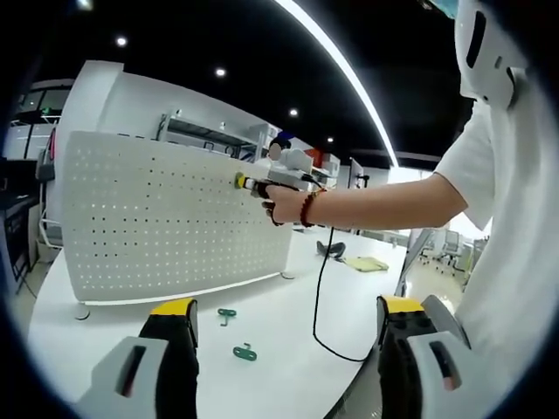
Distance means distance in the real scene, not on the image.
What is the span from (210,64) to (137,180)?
2877 mm

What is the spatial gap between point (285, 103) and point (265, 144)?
1080 mm

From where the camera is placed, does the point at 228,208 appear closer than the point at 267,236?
Yes

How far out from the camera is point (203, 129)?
217.2 centimetres

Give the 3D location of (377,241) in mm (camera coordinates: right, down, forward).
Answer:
(975, 289, 1739)

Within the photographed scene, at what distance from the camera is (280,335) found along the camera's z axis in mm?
340

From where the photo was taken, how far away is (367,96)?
192.2 cm

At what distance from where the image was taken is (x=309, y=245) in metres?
1.208

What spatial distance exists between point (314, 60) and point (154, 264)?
9.309 feet

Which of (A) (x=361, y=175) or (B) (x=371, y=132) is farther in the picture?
(B) (x=371, y=132)

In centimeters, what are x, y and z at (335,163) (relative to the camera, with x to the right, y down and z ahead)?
(142.6, -138.1, 484.6)

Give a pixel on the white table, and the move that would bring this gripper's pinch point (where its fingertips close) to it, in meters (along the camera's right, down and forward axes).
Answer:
[288, 324], offset (0.013, 0.213, 0.260)

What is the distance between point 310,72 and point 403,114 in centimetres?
196.4

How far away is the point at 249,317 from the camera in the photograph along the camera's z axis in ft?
1.275

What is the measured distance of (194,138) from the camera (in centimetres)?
248.4

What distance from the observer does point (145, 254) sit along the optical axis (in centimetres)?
31.5

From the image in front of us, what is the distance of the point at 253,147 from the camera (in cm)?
308.8

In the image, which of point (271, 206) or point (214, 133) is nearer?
point (271, 206)
